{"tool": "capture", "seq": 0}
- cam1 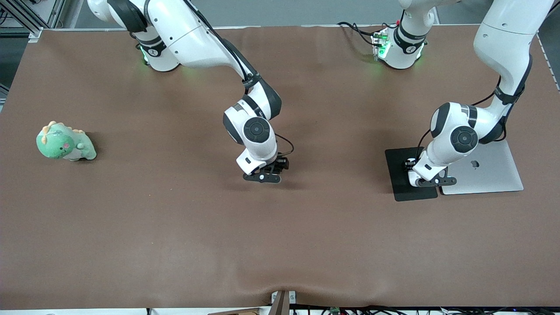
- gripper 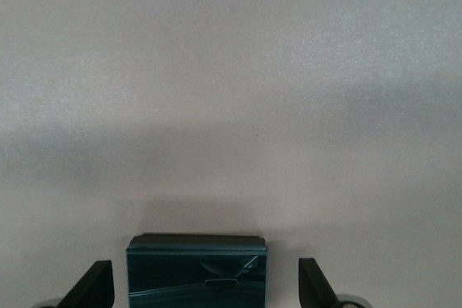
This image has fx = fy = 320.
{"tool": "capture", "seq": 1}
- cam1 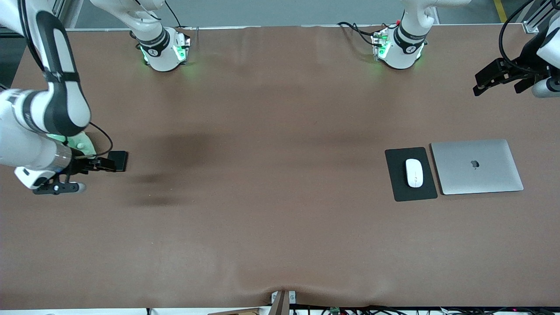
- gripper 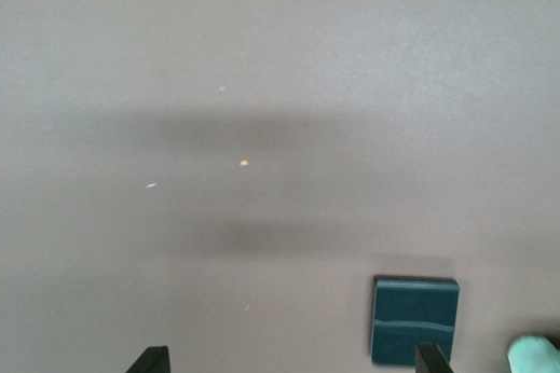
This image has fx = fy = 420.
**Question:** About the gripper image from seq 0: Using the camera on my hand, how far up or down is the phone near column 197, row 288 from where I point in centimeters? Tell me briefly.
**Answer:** Move 0.8 cm down.

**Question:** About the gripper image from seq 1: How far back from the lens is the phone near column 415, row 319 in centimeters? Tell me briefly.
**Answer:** Roughly 36.2 cm from the viewpoint.

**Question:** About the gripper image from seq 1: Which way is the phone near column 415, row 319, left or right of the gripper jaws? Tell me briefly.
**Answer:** Right!

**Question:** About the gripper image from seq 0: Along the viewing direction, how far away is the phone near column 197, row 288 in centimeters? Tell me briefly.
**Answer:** 15.7 cm.

